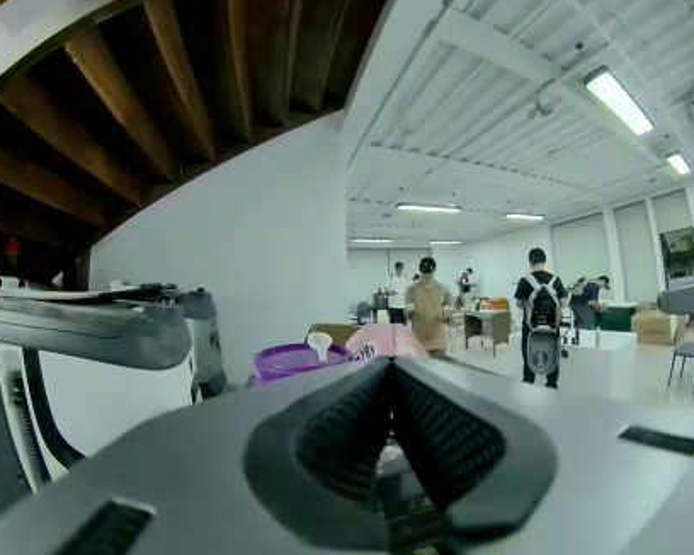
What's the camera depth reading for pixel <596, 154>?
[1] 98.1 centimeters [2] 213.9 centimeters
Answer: 2
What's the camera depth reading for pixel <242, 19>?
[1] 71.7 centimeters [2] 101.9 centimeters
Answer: 1
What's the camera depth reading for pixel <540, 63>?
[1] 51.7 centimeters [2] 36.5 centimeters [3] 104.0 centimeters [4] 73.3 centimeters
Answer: 3
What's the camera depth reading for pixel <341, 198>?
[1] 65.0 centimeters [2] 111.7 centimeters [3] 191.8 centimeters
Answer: 3
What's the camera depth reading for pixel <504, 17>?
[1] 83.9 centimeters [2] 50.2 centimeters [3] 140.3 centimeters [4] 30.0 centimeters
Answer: 1
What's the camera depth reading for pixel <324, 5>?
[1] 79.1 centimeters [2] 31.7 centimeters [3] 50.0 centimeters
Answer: 1
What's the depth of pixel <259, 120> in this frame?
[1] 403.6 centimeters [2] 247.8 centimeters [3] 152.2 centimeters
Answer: 3
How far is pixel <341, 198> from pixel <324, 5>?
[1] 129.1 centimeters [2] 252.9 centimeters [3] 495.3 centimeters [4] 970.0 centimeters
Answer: 1
